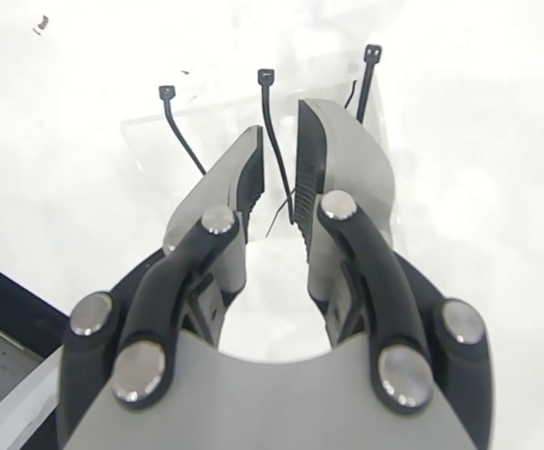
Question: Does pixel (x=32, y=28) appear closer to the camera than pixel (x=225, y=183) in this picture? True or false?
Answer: false

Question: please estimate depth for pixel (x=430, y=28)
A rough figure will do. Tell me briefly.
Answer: Around 110 millimetres.

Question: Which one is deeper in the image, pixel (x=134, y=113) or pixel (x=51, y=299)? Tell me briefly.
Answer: The more distant is pixel (x=51, y=299).

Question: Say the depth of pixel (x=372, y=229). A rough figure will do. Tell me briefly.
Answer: Looks like 86 millimetres.

